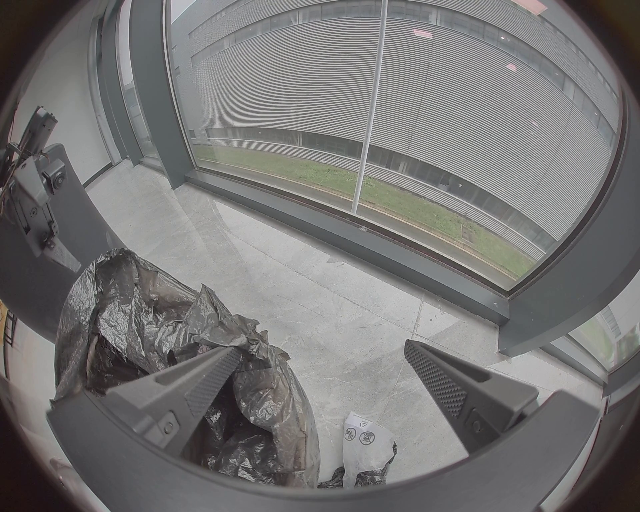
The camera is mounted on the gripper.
<question>The spot at pixel (316,145) or the spot at pixel (335,336): which one is farther away from the camera?</question>
<answer>The spot at pixel (316,145).</answer>
<question>The spot at pixel (220,294) or the spot at pixel (430,192): which one is farther away from the camera?</question>
<answer>The spot at pixel (220,294).</answer>
<question>The spot at pixel (280,201) or the spot at pixel (299,265): which one is farther away from the camera?</question>
<answer>The spot at pixel (280,201).</answer>
<question>Compute the depth of the spot at pixel (323,109) in camera coordinates.</question>
<answer>Approx. 30.4 cm.</answer>
<question>In three-dimensional space, how far apart are the spot at pixel (316,145) and the spot at pixel (220,294)?</question>
<answer>Approx. 42.8 cm.</answer>
<question>Work out how far the spot at pixel (335,336) is from the spot at pixel (280,201).</question>
<answer>Approx. 39.8 cm.</answer>
<question>I'm wondering how far the spot at pixel (323,109) is from the spot at pixel (430,192).</question>
<answer>Approx. 29.5 cm.</answer>
